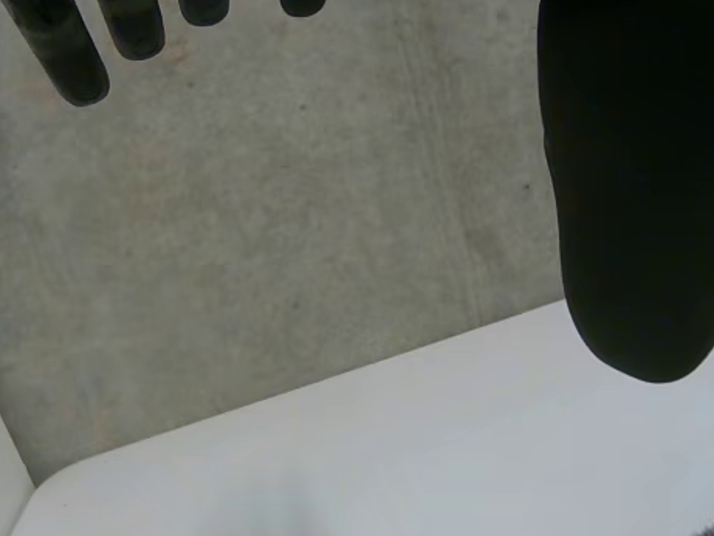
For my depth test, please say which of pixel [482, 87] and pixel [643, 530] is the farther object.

pixel [482, 87]

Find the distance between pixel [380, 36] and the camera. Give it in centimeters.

66.0

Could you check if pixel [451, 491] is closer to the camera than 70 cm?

Yes

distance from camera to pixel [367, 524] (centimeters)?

54.7

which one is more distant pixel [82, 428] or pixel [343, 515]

pixel [82, 428]

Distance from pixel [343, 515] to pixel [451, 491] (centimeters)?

10.0

